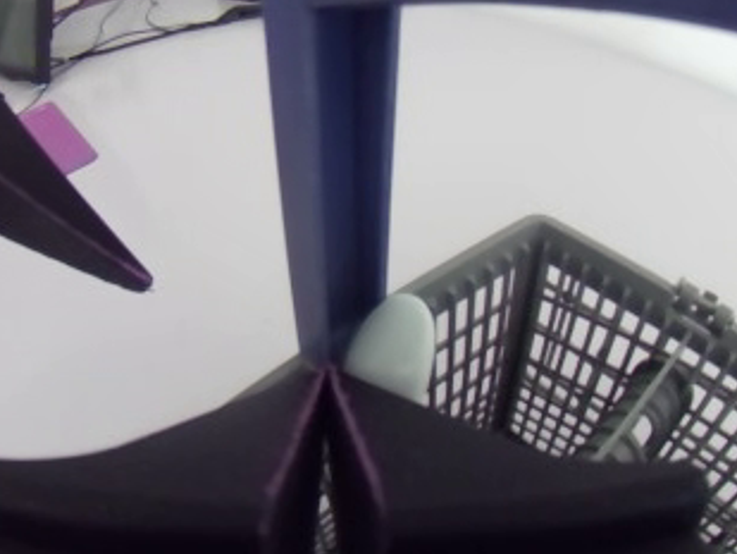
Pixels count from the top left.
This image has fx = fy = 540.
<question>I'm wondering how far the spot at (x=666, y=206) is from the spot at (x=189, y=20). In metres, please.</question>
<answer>0.796 metres</answer>
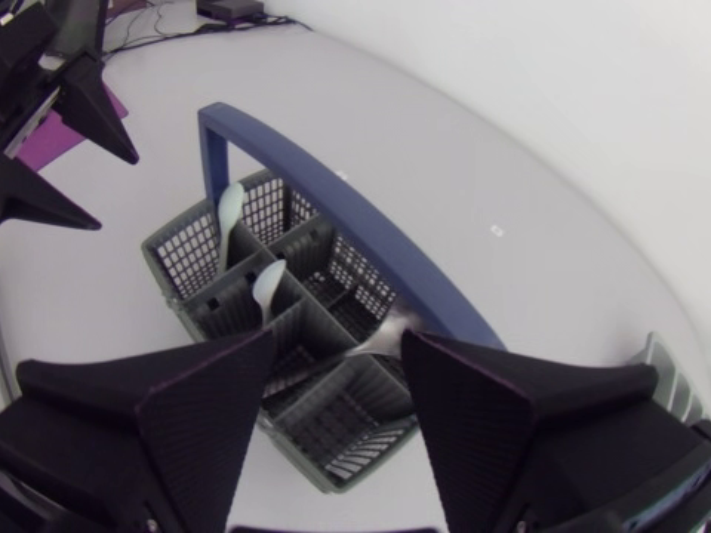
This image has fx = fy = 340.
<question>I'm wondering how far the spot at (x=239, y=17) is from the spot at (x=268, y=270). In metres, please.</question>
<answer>0.914 metres</answer>
